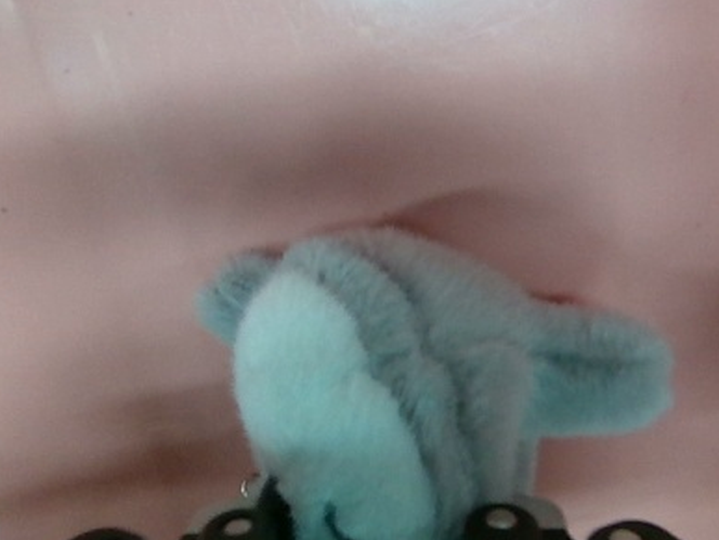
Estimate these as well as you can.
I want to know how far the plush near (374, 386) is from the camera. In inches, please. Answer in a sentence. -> The plush near (374, 386) has a depth from the camera of 5.2in.
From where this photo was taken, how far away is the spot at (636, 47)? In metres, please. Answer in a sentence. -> The distance between the lens and the spot at (636, 47) is 0.156m.
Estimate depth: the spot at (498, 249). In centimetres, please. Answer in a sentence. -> The spot at (498, 249) appears at a camera distance of 17.6cm.
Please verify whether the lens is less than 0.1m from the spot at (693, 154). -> Nope.
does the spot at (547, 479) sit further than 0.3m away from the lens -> Nope.
